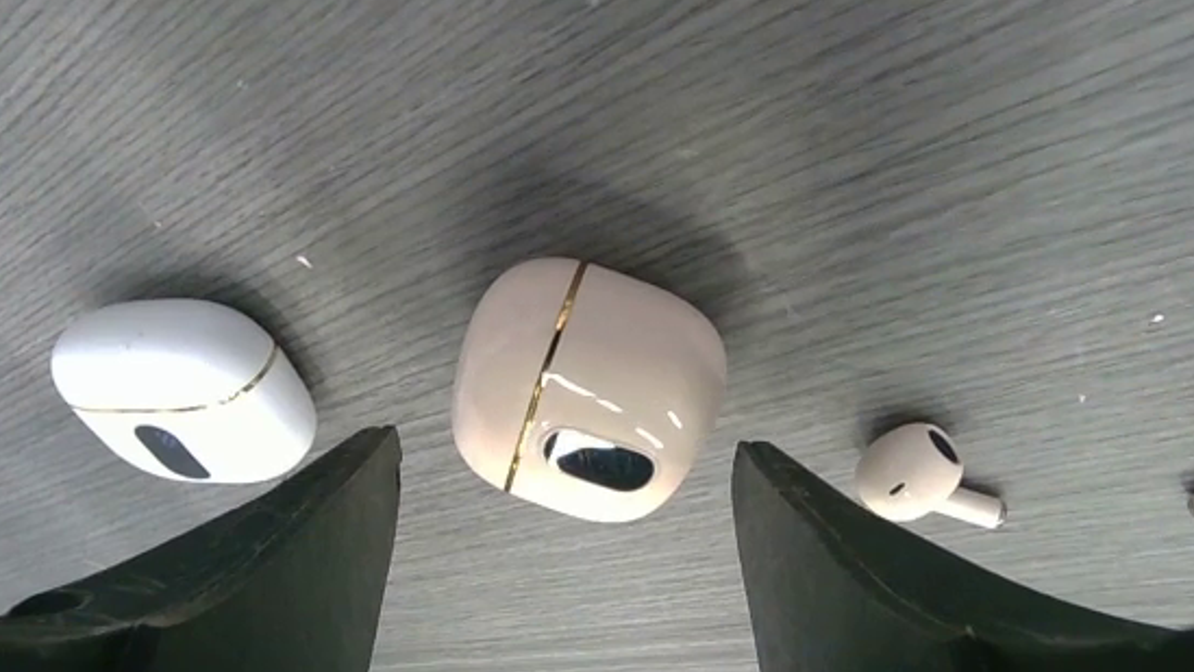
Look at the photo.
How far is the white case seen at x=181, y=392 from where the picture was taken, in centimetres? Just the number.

16.3

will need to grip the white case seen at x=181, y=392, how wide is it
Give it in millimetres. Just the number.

51

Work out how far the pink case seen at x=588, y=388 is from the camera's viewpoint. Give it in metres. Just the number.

0.131

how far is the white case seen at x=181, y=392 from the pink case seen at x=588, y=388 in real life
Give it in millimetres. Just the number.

84

